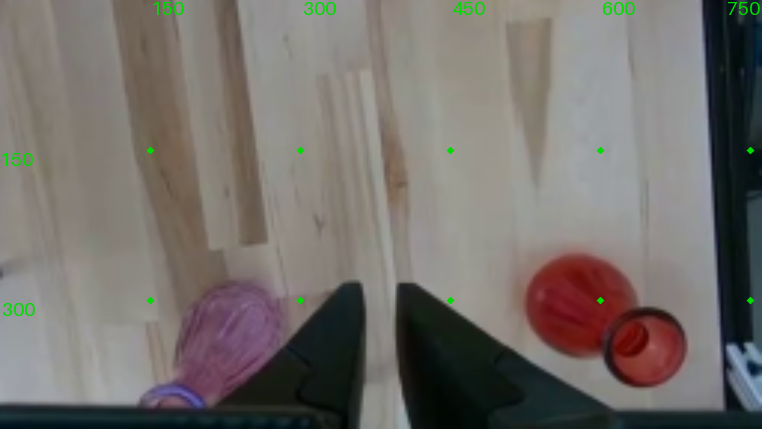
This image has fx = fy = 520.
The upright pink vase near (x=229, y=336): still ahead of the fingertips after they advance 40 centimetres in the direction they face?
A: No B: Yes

A

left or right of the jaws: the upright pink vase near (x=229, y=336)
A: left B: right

A

